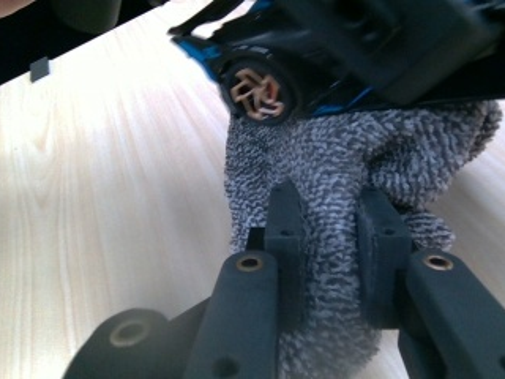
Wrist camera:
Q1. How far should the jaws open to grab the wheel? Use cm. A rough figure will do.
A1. 2

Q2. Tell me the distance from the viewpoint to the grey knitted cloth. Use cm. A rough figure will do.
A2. 9

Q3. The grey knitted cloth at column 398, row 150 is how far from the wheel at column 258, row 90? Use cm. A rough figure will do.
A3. 4

